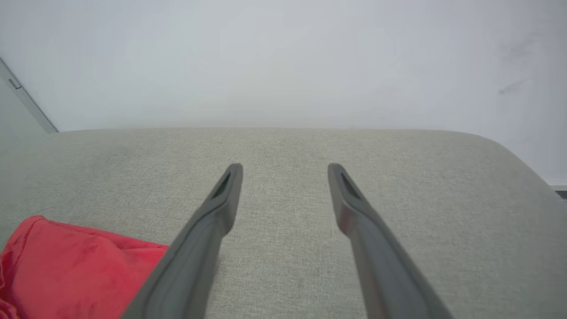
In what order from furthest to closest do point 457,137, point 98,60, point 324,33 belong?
point 98,60, point 324,33, point 457,137

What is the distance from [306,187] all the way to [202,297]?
24.0 centimetres

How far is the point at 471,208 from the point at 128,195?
456 millimetres

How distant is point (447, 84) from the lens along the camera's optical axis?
0.495 m

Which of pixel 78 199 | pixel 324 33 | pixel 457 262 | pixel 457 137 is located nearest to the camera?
pixel 457 262

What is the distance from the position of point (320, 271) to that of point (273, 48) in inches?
18.56

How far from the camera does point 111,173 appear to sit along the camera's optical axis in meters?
0.357

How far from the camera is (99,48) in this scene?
565 millimetres

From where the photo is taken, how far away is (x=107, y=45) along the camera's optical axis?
55.7cm

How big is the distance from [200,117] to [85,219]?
1.378ft

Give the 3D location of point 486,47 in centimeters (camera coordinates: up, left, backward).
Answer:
(23.3, -43.2, -44.0)

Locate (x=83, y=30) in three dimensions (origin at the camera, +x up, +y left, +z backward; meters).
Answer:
(0.332, 0.523, -0.541)

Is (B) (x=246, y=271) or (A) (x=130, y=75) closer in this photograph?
(B) (x=246, y=271)

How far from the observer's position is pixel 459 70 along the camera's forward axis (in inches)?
18.66

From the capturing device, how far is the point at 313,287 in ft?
0.655

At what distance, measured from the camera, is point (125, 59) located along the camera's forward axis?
57.4 centimetres

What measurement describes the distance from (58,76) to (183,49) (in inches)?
18.23

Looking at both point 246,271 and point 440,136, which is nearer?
point 246,271

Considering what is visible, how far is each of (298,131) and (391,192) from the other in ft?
0.727

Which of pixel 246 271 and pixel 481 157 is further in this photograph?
pixel 481 157

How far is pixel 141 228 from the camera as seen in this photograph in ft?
0.860

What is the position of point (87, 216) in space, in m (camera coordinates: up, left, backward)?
(-0.081, 0.265, -0.284)

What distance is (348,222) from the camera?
81mm
